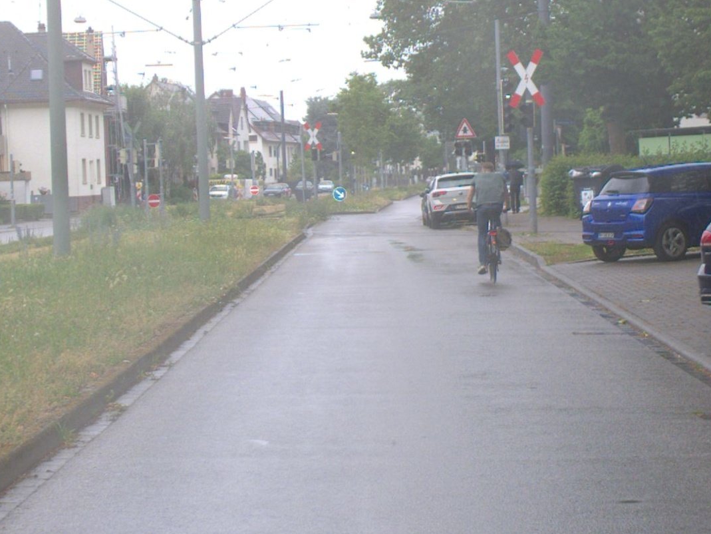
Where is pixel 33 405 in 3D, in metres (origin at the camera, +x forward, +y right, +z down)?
(13.77, -1.95, 0.83)

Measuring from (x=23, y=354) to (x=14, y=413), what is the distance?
367 cm

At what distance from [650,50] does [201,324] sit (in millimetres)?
43849

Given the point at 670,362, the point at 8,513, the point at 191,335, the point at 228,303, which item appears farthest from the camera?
the point at 228,303

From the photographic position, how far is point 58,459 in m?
12.7

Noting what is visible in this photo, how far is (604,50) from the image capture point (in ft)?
208

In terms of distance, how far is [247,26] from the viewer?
62.5 metres

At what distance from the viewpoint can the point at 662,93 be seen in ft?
214

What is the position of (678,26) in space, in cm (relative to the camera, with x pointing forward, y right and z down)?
(5885, 831, -613)

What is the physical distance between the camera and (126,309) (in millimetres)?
20915

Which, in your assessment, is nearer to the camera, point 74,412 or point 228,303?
point 74,412

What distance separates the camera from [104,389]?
1574 centimetres

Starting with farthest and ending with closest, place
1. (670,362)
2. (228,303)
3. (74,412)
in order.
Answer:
(228,303) > (670,362) > (74,412)

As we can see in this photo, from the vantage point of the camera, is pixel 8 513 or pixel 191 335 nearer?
pixel 8 513

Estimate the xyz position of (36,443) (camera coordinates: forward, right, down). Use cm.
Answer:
(1226, -171, 94)

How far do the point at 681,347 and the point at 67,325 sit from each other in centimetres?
552

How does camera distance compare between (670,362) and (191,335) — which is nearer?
(670,362)

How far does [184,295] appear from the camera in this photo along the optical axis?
25.0 meters

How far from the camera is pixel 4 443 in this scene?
12.0m

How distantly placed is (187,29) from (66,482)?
5094 cm

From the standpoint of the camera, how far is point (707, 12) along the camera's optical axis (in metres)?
57.6

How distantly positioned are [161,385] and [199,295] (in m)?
7.74

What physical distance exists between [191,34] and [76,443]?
49400 millimetres
